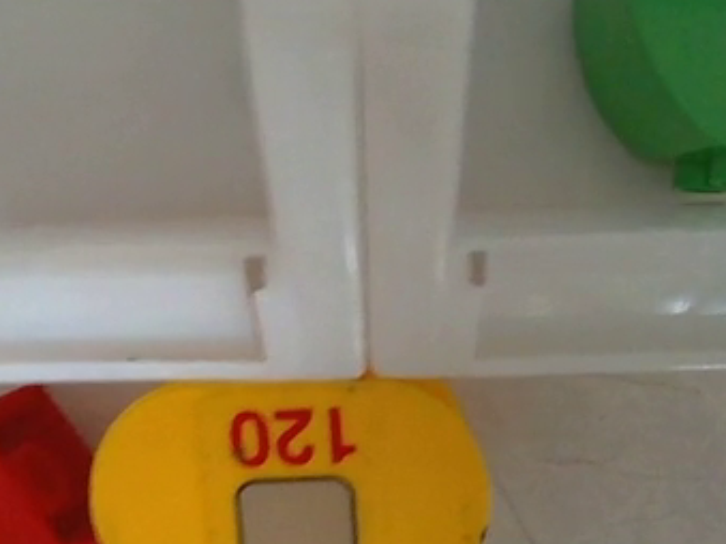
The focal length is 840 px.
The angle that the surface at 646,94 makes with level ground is 86°.
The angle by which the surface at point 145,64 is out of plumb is 89°.
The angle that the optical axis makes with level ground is 87°.
